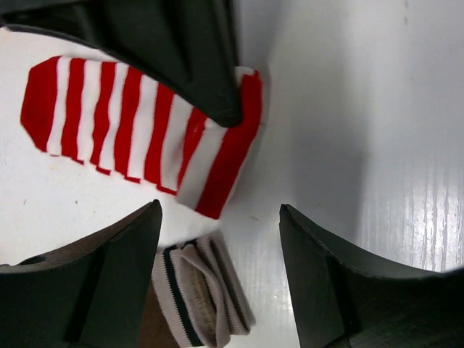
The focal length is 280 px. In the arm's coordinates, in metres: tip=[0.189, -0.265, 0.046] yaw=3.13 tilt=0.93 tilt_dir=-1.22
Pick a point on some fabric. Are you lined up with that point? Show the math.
Fabric: at (102, 115)
Going straight down, the gripper lands at: (245, 202)
Offset right in the picture: about -0.114 m
Offset up in the picture: about 0.061 m
Picture right, in the arm's axes = (cos(yaw), sin(yaw)) = (cos(3.13), sin(3.13)) = (-1.000, 0.012)
Picture up, in the arm's axes = (-sin(yaw), cos(yaw)) = (-0.012, -1.000)
Move = offset right * picture right + offset up * picture up = -0.114 * (-1.000, 0.012) + 0.061 * (-0.012, -1.000) = (0.113, -0.062) m
New position = tip + move = (0.189, -0.265) + (0.113, -0.062) = (0.302, -0.327) m
Length of the move = sqrt(0.113^2 + (-0.062)^2) = 0.129 m
Lined up (within 0.02 m)? 0.129 >= 0.02, so no
